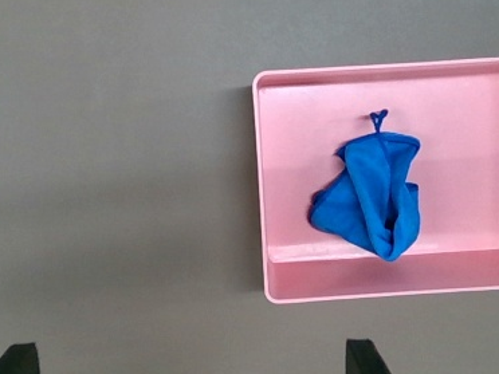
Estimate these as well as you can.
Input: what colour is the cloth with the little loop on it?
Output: blue
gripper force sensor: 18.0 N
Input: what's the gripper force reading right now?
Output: 18.0 N
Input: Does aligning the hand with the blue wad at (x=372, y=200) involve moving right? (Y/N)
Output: Y.
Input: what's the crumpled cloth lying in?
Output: a pink tray
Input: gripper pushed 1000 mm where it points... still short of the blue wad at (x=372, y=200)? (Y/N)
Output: N.
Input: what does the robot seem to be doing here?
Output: it looks like it's moving a blue cloth into or out of a pink tray.
